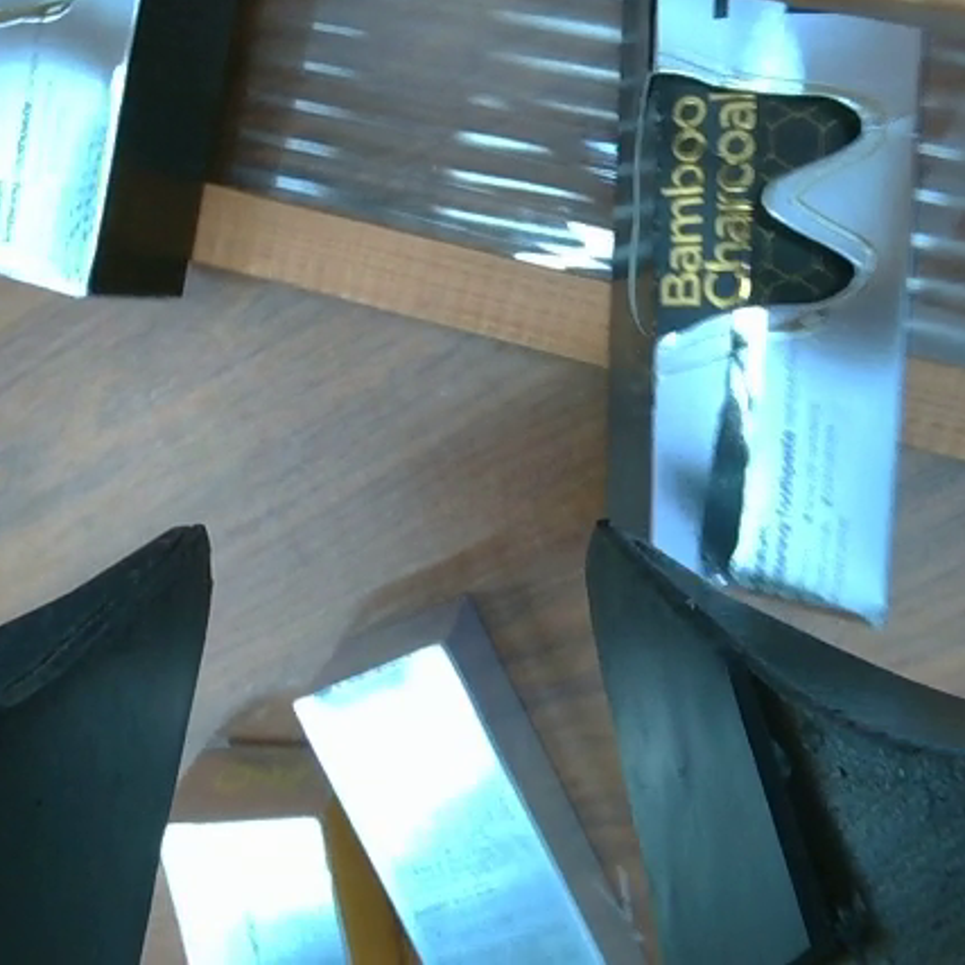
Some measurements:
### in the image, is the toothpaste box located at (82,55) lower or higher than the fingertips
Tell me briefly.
In the image, the toothpaste box located at (82,55) appears higher than the fingertips.

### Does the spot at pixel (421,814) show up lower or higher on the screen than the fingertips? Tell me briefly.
The spot at pixel (421,814) is lower in the picture.

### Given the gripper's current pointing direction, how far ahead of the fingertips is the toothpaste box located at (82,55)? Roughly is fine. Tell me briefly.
Roughly 95 mm.

